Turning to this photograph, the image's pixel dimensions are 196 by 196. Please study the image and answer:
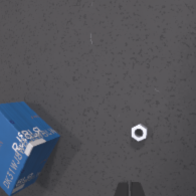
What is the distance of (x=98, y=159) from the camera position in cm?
20.6

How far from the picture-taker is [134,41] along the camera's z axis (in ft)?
0.60

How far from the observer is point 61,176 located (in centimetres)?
22.6

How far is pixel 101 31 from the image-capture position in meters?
0.20

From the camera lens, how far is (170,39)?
0.562ft

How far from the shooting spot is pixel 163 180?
181mm

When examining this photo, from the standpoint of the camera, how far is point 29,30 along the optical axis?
23.1 centimetres
